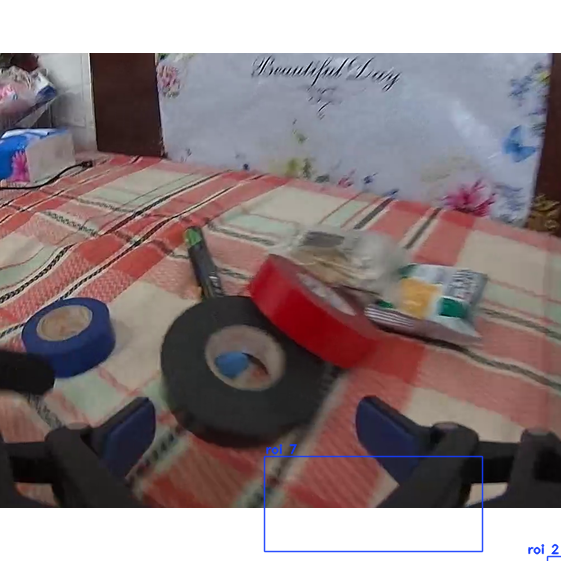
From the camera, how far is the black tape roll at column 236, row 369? 18.6 cm.
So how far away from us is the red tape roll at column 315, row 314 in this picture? 18.0 cm.
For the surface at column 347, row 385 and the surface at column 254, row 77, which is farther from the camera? The surface at column 254, row 77.
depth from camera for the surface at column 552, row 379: 20.0 cm.
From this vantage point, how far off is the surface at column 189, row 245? 29.6 cm.
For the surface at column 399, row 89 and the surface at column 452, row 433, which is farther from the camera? The surface at column 399, row 89.
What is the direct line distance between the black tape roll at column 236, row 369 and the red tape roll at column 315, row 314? 4.4 cm.
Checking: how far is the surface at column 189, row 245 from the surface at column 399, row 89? 26.4 cm.
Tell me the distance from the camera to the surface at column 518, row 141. 34.5 cm.
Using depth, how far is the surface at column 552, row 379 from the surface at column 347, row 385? 12.5 cm.
